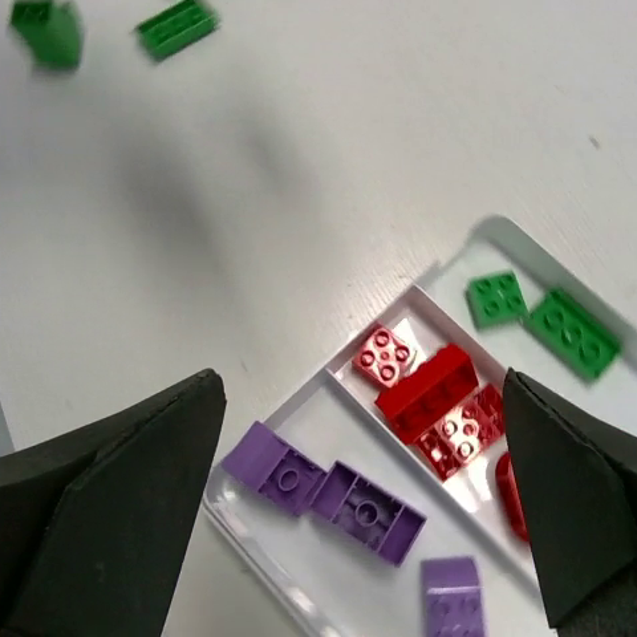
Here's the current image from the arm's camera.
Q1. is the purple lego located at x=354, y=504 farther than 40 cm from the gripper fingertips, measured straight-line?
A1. No.

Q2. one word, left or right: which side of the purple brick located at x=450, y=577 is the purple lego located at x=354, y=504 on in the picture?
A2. Left.

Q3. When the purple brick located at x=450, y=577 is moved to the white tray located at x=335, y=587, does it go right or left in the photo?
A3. Left.

